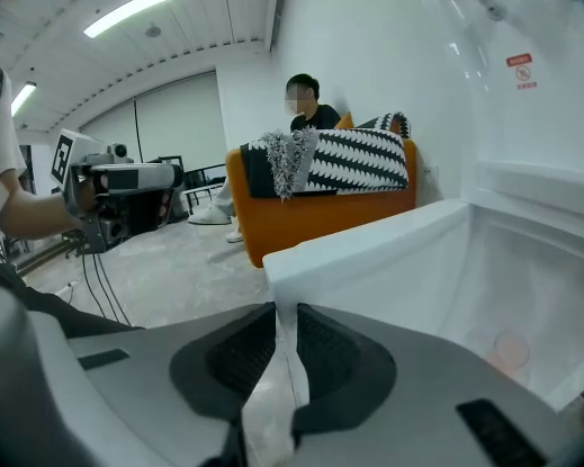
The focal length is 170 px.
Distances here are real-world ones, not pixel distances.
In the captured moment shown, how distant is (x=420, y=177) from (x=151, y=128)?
387.4cm

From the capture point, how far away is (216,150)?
100.93 inches

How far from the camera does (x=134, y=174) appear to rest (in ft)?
0.40

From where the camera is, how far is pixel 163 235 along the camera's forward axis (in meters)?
1.74

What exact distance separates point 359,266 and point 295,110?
113.8 centimetres

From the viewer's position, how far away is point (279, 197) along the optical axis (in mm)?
469

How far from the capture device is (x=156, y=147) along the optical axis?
7.706 ft

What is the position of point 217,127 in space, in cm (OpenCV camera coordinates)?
(-127.5, -179.4, 244.4)

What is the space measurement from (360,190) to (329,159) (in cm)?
14.1

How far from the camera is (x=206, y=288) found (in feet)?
2.44

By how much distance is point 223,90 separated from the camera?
2.08 m

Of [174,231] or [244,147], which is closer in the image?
[244,147]

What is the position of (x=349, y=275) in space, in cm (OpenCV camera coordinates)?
(3.8, 2.8, 10.9)

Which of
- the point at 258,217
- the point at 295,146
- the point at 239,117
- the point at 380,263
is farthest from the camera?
the point at 239,117

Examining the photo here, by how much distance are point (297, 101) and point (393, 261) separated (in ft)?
3.69

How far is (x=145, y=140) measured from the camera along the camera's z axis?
225.8 centimetres

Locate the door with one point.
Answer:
[383,240]

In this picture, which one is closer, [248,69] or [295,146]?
[295,146]
